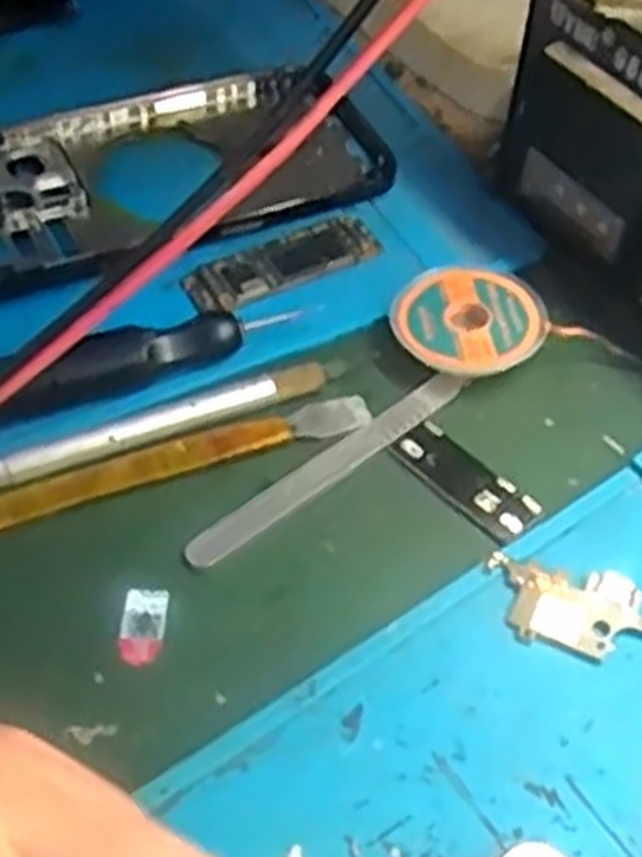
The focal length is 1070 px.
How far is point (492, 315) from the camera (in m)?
0.315
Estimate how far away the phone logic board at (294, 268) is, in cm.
33.7
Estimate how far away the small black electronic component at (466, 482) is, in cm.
29.5
